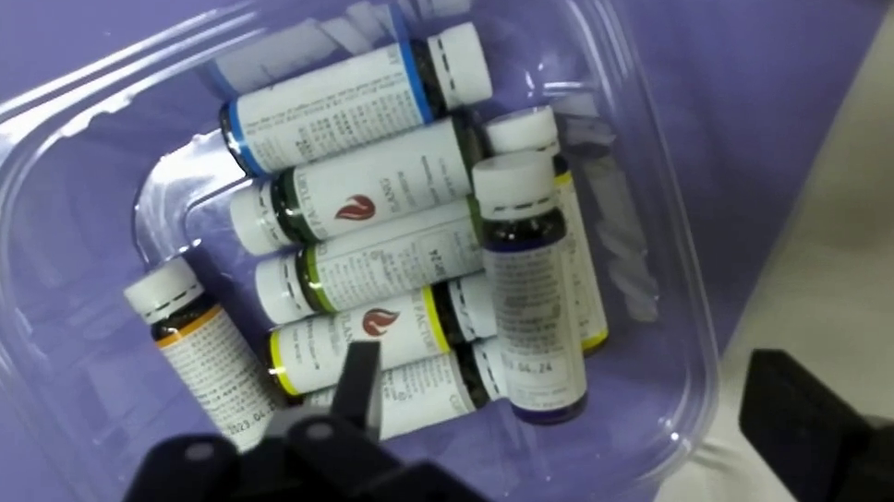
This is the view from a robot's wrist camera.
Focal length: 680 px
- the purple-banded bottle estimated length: 0.080 m
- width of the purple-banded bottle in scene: 0.024 m
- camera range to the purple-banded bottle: 0.188 m
